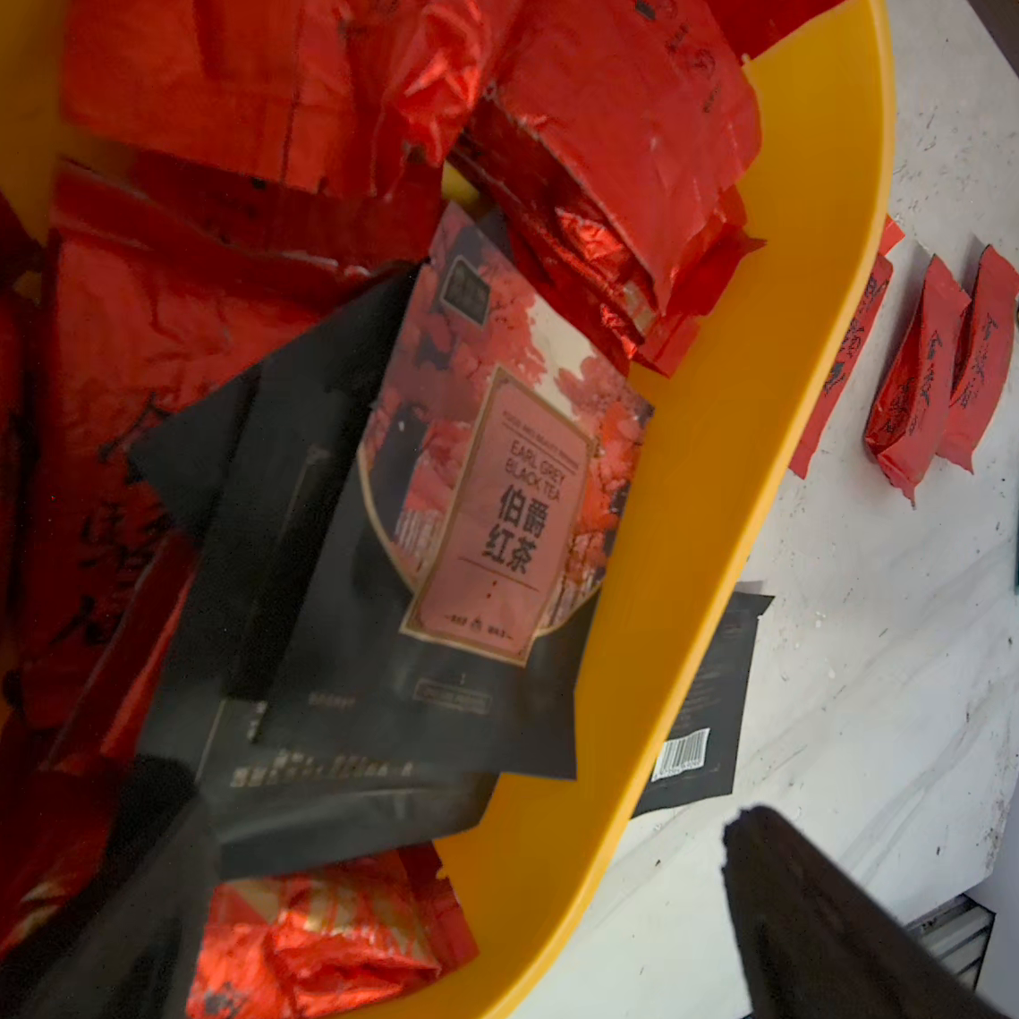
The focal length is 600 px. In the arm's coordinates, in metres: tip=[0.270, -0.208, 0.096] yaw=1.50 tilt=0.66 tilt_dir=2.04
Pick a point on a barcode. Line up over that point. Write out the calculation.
Barcode: pixel (685, 750)
Spot straight below the gripper: (414, 772)
Offset right in the picture ~ 0.154 m
Offset up in the picture ~ -0.070 m (measured parallel to the ground, though from here the point appears above the landing spot)
Picture right, in the arm's axes = (cos(yaw), sin(yaw)) = (cos(1.50), sin(1.50)) = (0.071, 0.997)
Picture up, in the arm's axes = (-sin(yaw), cos(yaw)) = (-0.997, 0.071)
Move = offset right * picture right + offset up * picture up = 0.154 * (0.071, 0.997) + (-0.070) * (-0.997, 0.071) = (0.081, 0.149) m
Target = tip + move = (0.270, -0.208) + (0.081, 0.149) = (0.351, -0.059) m
Distance to move = sqrt(0.081**2 + 0.149**2) = 0.170 m
Lined up already (within 0.02 m)? 0.170 >= 0.02, so no
